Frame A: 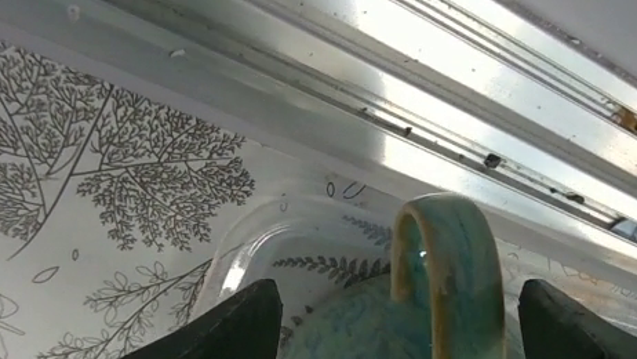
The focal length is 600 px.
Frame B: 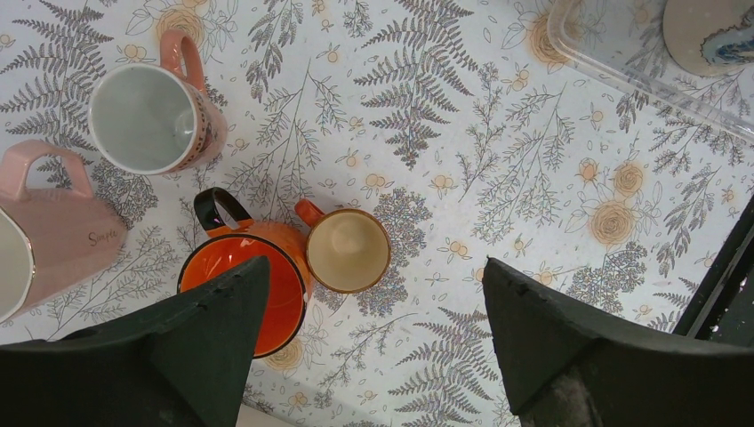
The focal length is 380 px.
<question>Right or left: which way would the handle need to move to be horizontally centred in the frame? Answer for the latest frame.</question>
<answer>right</answer>
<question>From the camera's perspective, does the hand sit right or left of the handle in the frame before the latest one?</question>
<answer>left</answer>
